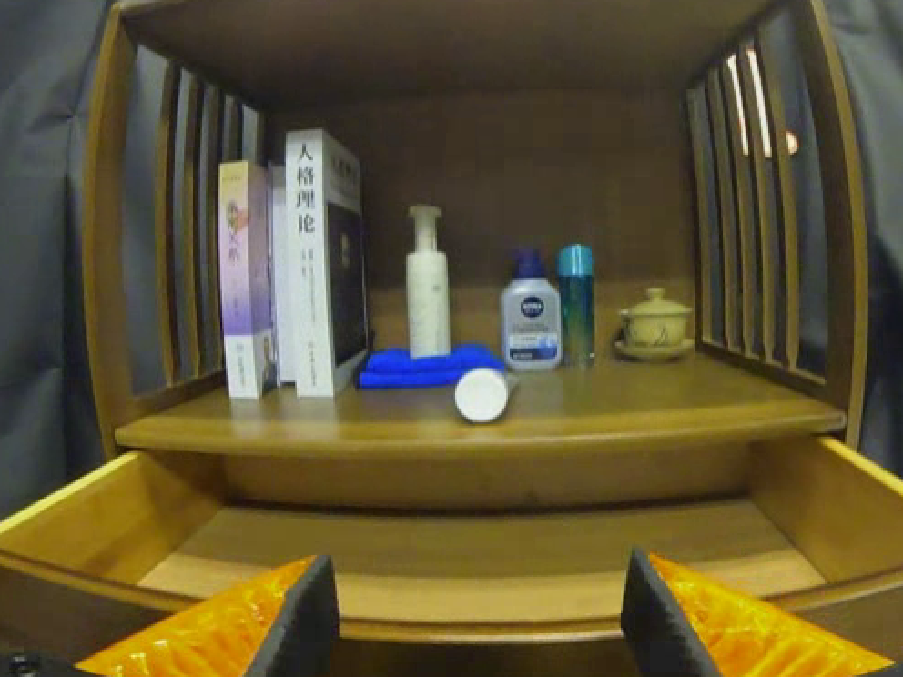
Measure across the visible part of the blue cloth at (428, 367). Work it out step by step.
Physical size ~ 13.0 cm
Edges: (360, 372), (504, 362)
Apparent size = sqrt((504 - 360)**2 + (372 - 362)**2) = 144 px
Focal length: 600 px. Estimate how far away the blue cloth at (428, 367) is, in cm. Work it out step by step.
Depth = focal length * physical size / apparent size = 600 * 13.0 / 144 = 54.2 cm
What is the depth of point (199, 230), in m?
0.505
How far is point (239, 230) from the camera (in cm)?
47.4
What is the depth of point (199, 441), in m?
0.361
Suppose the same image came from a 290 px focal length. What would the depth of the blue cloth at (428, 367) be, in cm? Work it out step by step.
Depth = focal length * physical size / apparent size = 290 * 13.0 / 144 = 26.2 cm
